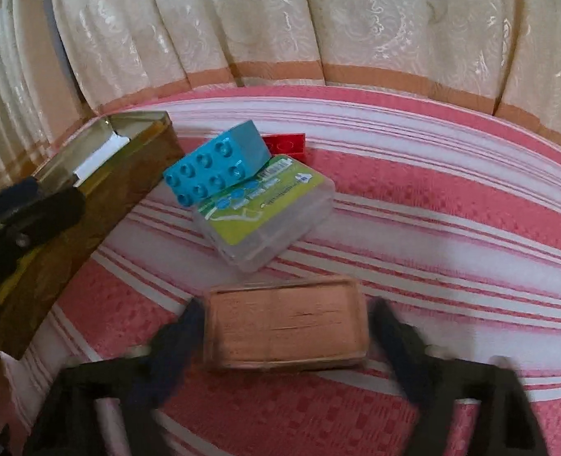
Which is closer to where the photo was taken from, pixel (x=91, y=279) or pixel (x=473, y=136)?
Of pixel (x=91, y=279) and pixel (x=473, y=136), nearest the camera position is pixel (x=91, y=279).
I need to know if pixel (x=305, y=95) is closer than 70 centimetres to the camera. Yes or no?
Yes.
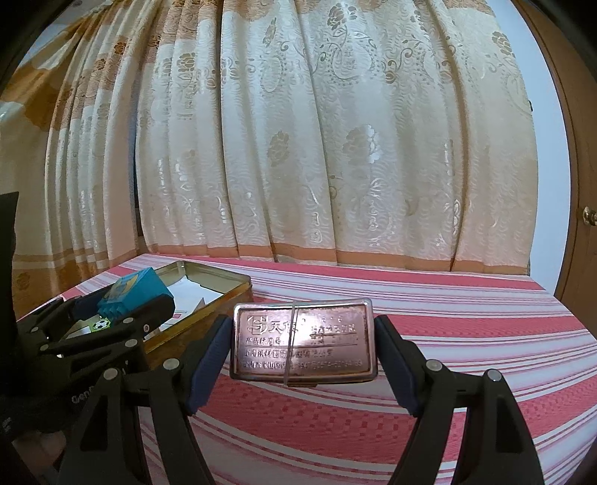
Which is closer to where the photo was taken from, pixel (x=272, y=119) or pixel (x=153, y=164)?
Of pixel (x=272, y=119) and pixel (x=153, y=164), nearest the camera position is pixel (x=272, y=119).
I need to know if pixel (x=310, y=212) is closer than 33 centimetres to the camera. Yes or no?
No.
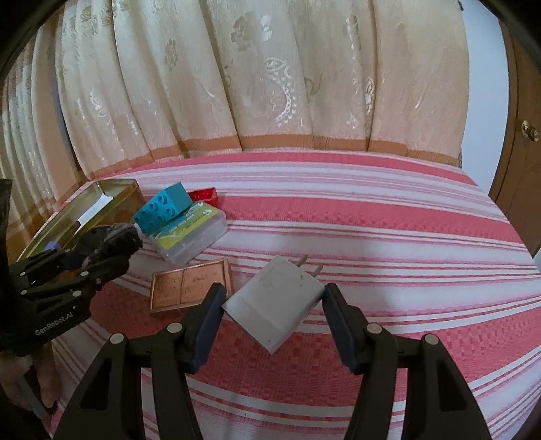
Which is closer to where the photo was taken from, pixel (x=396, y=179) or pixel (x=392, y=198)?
Of pixel (x=396, y=179) and pixel (x=392, y=198), nearest the camera position is pixel (x=392, y=198).
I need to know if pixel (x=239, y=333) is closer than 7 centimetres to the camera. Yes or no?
No.
